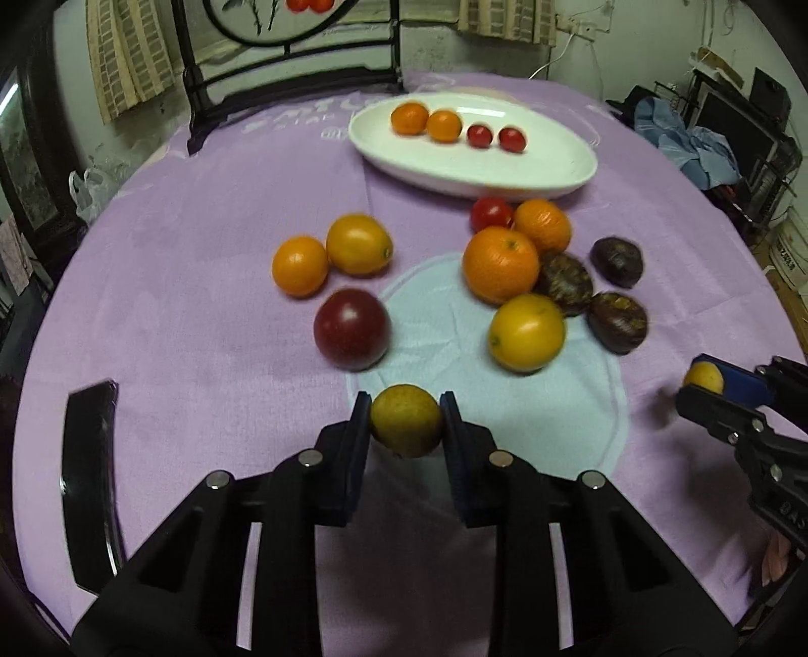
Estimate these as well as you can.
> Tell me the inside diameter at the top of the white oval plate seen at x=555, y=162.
approximately 24.0 cm
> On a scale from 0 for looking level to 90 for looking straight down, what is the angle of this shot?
approximately 58 degrees
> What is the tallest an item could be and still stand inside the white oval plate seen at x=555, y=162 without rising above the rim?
approximately 3.1 cm
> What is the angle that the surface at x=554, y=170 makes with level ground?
approximately 10 degrees
